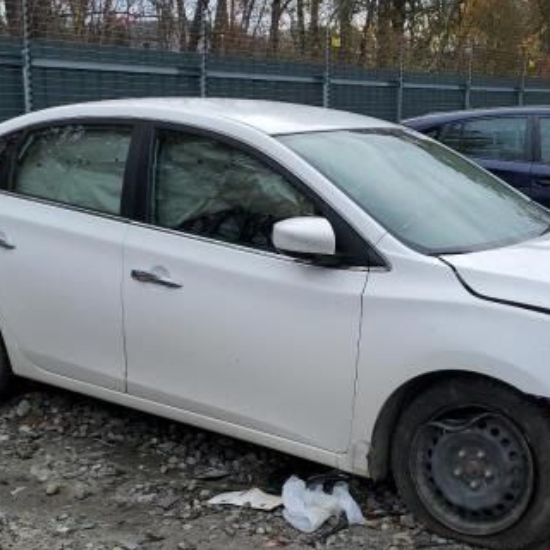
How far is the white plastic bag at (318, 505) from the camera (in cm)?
387.5
